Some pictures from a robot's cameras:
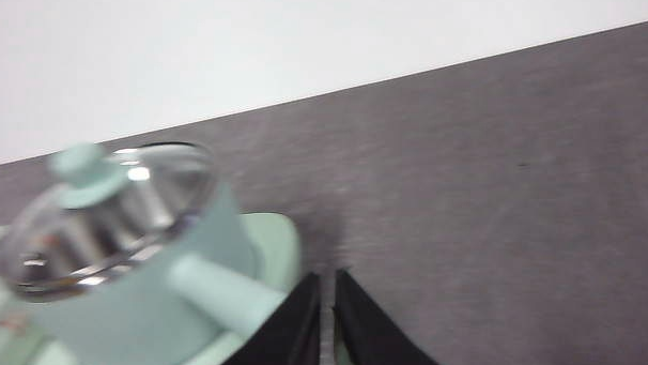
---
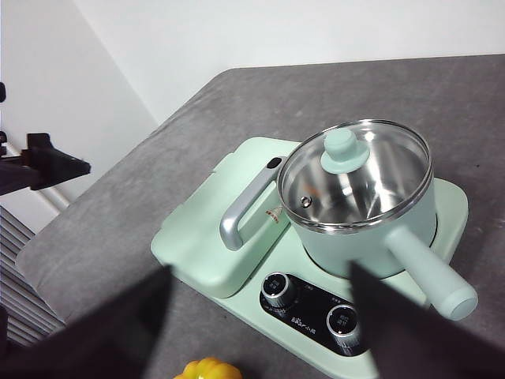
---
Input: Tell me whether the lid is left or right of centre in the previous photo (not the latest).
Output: left
